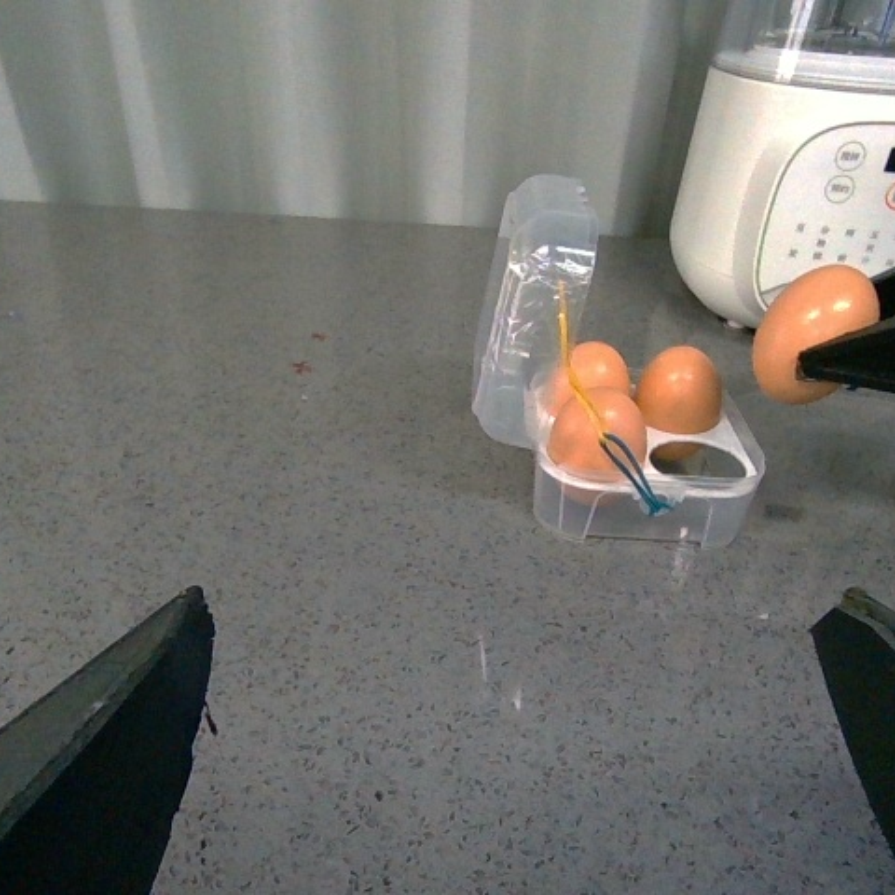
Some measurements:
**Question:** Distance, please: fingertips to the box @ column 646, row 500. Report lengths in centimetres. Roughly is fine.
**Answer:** 22 cm

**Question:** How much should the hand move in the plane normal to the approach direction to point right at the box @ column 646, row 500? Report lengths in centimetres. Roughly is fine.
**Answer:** right 7 cm, down 10 cm

